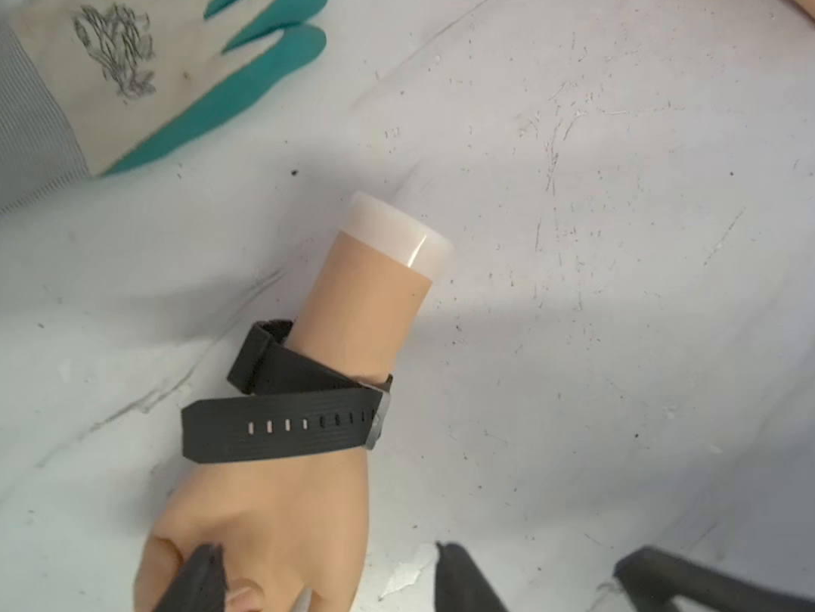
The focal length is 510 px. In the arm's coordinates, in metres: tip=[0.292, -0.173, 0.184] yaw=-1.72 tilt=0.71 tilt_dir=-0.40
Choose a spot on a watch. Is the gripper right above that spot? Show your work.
Watch: pixel (305, 410)
Where the gripper would land: (275, 479)
Error right in the image ≈ 0.008 m
Error up in the image ≈ 0.027 m
Image right, in the arm's axes = (cos(yaw), sin(yaw)) = (cos(-1.72), sin(-1.72)) = (-0.149, -0.989)
Image up, in the arm's axes = (-sin(yaw), cos(yaw)) = (0.989, -0.149)
Move = error right · image right + error up · image up = 0.008 · (-0.149, -0.989) + 0.027 · (0.989, -0.149) = (0.026, -0.012) m
New position = tip + move = (0.292, -0.173) + (0.026, -0.012) = (0.318, -0.185) m
Length of the move = √(0.026² + (-0.012)²) = 0.029 m
Lined up (within 0.02 m)? 0.029 ≥ 0.02, so no
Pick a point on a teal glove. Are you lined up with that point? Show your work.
Teal glove: pixel (153, 38)
Where the gripper would land: (275, 479)
Error right in the image ≈ -0.064 m
Error up in the image ≈ 0.197 m
Image right, in the arm's axes = (cos(yaw), sin(yaw)) = (cos(-1.72), sin(-1.72)) = (-0.149, -0.989)
Image up, in the arm's axes = (-sin(yaw), cos(yaw)) = (0.989, -0.149)
Move = error right · image right + error up · image up = -0.064 · (-0.149, -0.989) + 0.197 · (0.989, -0.149) = (0.204, 0.034) m
New position = tip + move = (0.292, -0.173) + (0.204, 0.034) = (0.496, -0.139) m
Length of the move = √(0.204² + 0.034²) = 0.207 m
Lined up (within 0.02 m)? 0.207 ≥ 0.02, so no
